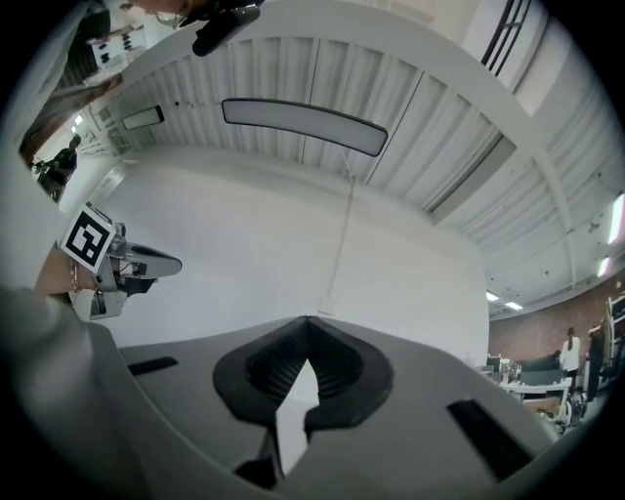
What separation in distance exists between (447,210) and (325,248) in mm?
1336

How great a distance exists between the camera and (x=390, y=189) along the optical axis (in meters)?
1.393

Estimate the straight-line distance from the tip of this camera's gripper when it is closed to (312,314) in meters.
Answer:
0.803

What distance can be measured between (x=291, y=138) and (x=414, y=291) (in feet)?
5.664

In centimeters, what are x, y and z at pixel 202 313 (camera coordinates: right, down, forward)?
(-65.0, 40.2, 72.5)

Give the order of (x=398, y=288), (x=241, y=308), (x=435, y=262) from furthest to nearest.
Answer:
(x=435, y=262)
(x=398, y=288)
(x=241, y=308)

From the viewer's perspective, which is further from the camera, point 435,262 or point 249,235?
point 435,262

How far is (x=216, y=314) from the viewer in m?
0.740

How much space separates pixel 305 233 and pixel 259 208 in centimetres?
42.5

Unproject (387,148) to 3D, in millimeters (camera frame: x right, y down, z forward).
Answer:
(656, -849, 1058)

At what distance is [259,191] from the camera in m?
1.194

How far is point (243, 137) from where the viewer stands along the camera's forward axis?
1305 mm

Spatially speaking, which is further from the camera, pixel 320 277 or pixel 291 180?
pixel 291 180

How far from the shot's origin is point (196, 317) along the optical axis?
0.708 metres

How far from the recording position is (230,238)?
970 mm

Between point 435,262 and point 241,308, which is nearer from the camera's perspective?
point 241,308

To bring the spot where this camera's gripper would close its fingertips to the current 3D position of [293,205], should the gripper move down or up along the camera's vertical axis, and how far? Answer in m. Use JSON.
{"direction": "up", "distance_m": 0.391}

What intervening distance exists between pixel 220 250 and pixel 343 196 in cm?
110.4

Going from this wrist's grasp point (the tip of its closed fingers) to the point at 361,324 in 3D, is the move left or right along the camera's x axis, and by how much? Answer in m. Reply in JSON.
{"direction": "right", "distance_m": 0.323}

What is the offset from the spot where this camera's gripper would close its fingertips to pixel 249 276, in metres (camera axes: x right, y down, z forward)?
(-0.378, 0.133, 0.768)

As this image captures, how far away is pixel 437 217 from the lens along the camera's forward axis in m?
1.305

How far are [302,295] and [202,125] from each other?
214.4cm

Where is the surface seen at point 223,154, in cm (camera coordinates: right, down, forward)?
(-102.3, -107.3, 140.6)

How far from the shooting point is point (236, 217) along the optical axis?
41.40 inches

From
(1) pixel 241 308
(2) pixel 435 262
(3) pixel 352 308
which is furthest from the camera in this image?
(2) pixel 435 262

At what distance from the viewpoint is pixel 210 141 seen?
139.5cm

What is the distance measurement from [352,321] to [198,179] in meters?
1.822
